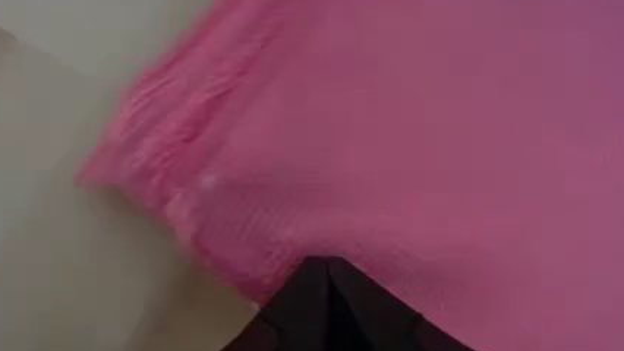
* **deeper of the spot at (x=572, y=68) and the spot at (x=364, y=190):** The spot at (x=572, y=68).
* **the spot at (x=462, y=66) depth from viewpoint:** 131 mm.
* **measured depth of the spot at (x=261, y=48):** 121 mm.
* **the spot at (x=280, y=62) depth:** 121 mm.
